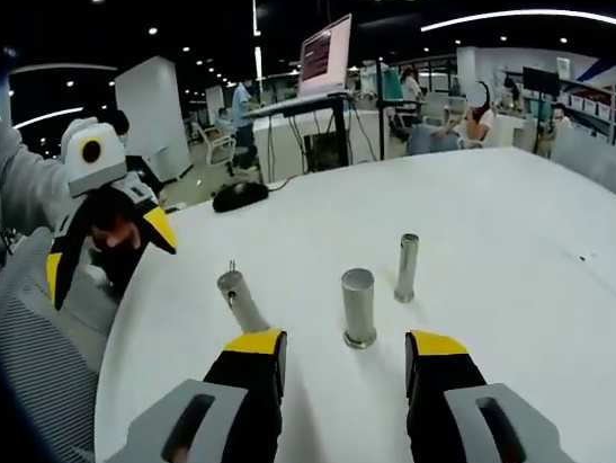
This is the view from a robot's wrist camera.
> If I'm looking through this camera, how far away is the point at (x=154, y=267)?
Approx. 0.300 m.
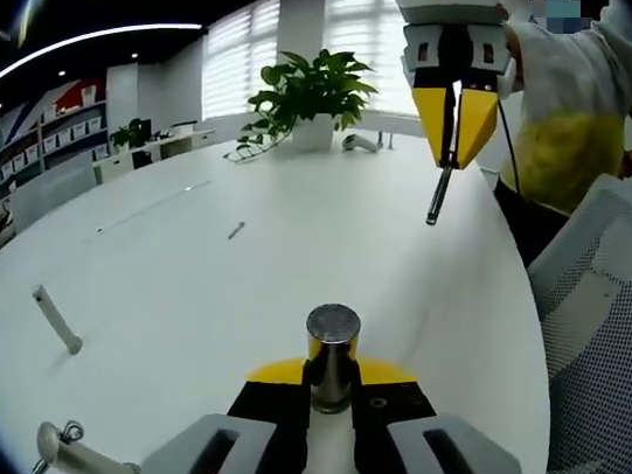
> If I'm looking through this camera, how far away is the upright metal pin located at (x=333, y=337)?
Approx. 0.080 m.
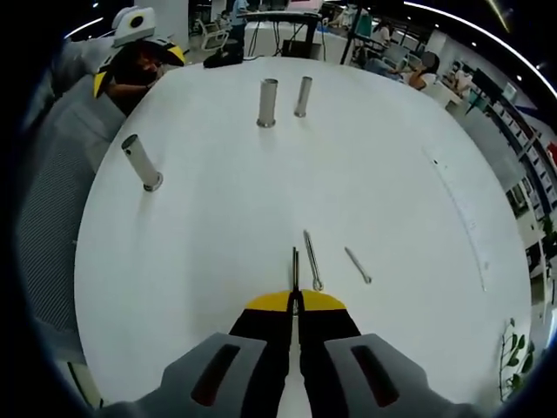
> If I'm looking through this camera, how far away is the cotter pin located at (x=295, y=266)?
Approx. 0.145 m.
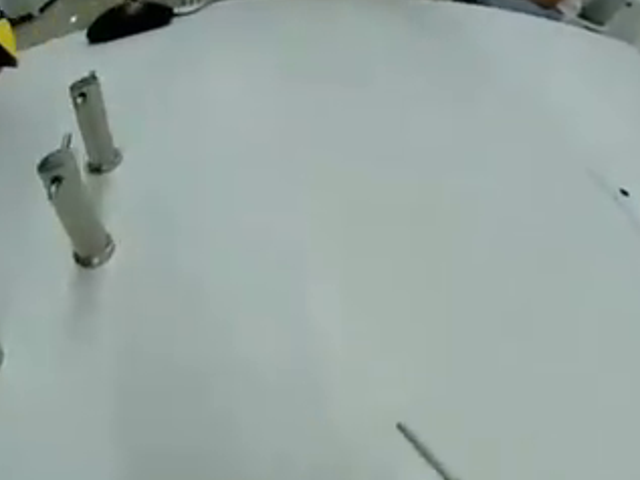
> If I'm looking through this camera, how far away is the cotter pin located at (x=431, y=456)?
Approx. 0.150 m.
